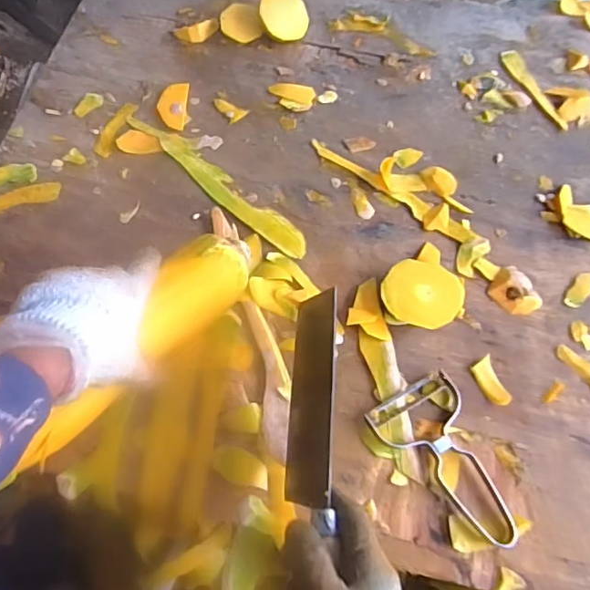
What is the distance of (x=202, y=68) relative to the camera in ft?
2.217

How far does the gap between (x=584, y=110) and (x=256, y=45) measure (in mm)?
429

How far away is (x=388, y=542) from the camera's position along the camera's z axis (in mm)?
479

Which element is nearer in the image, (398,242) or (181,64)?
(398,242)

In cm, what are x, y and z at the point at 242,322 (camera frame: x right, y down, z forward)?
(-5.7, 2.7, 53.0)

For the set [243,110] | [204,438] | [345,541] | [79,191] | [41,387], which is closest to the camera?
[41,387]

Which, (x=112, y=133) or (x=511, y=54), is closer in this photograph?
(x=112, y=133)

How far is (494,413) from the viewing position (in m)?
0.542

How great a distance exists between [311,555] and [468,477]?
21.5 cm

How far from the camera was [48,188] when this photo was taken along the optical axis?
56.5 centimetres

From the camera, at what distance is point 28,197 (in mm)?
555

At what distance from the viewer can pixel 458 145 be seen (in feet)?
2.219

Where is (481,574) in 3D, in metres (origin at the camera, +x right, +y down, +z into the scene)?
(0.151, 0.235, 0.481)

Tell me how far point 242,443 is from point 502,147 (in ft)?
1.583

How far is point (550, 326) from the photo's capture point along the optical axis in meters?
0.591

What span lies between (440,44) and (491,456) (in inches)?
21.56

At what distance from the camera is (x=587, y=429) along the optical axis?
0.549m

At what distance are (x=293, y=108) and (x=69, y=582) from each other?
667mm

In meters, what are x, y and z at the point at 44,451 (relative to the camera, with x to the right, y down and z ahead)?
(-0.193, 0.120, 0.379)

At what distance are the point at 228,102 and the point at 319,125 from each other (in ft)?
0.392

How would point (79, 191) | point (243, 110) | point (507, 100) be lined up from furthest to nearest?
point (507, 100)
point (243, 110)
point (79, 191)

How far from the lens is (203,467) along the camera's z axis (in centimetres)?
46.9

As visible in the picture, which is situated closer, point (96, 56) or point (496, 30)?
point (96, 56)
